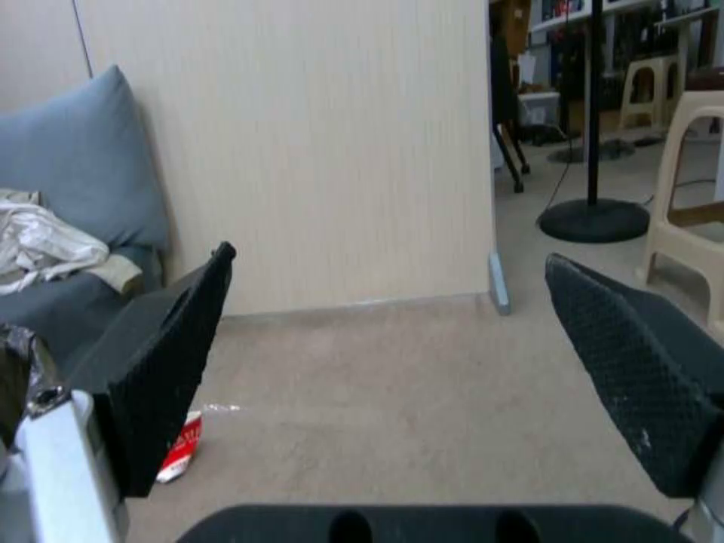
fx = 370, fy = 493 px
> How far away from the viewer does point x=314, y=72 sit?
1120mm
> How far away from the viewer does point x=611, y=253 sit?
1310mm
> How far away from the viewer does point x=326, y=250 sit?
1260mm
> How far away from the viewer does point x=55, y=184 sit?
1153mm
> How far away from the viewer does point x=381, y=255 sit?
1237mm
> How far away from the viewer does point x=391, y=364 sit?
992mm
